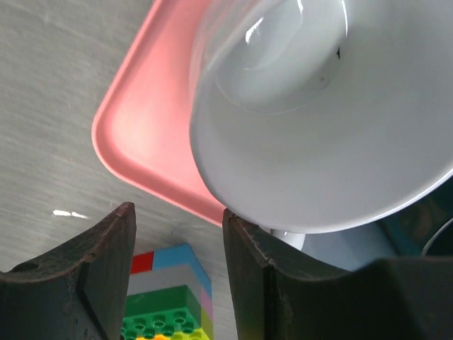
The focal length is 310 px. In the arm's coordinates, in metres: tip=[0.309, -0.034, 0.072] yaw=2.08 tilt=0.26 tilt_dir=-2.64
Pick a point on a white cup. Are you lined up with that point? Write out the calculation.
White cup: pixel (330, 136)
Where the gripper would land: (179, 148)
Gap right in the image ≈ 0.074 m
Gap up in the image ≈ 0.031 m
Image right, in the arm's axes = (cos(yaw), sin(yaw)) = (cos(2.08), sin(2.08)) = (-0.487, 0.873)
Image up, in the arm's axes = (-sin(yaw), cos(yaw)) = (-0.873, -0.487)
Move = gap right · image right + gap up · image up = 0.074 · (-0.487, 0.873) + 0.031 · (-0.873, -0.487) = (-0.063, 0.050) m
New position = tip + move = (0.309, -0.034) + (-0.063, 0.050) = (0.246, 0.016) m
Length of the move = √((-0.063)² + 0.050²) = 0.080 m
Lined up (within 0.02 m)? 0.080 ≥ 0.02, so no
